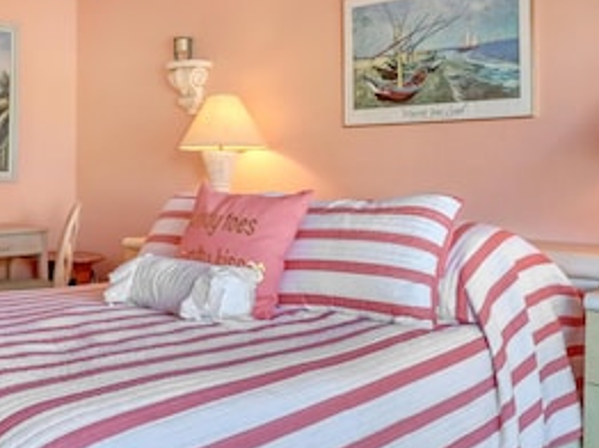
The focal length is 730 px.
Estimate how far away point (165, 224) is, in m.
3.027
